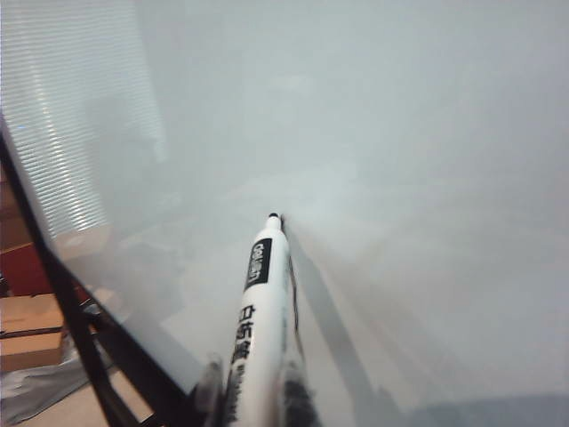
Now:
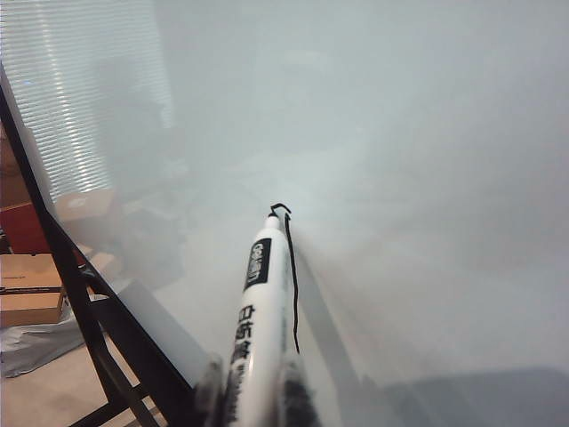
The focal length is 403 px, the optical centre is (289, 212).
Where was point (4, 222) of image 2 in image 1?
[4, 265]
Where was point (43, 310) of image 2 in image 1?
[44, 352]
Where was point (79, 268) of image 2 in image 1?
[80, 305]
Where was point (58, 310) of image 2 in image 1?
[59, 350]
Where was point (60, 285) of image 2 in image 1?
[60, 324]
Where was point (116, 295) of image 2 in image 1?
[117, 329]
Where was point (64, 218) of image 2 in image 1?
[64, 256]
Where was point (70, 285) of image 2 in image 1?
[71, 323]
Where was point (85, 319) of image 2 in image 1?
[87, 358]
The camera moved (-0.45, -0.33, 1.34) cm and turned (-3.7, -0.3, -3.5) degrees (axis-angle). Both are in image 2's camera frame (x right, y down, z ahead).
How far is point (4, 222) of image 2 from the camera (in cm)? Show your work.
In image 1: (4, 265)
Lens distortion: small
With the camera's turn undone = (4, 265) rotated by (3.7, 0.3, 3.5) degrees = (7, 221)
Parallax in x = 7 − 4 = 3 px, too small to triangulate
Depth by eye ≈ 147.9 cm
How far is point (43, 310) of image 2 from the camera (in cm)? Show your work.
In image 1: (44, 352)
Lens distortion: small
With the camera's turn undone = (44, 352) rotated by (3.7, 0.3, 3.5) degrees = (44, 308)
Parallax in y = 308 − 310 = -2 px, too small to triangulate
Depth by eye ≈ 138.8 cm
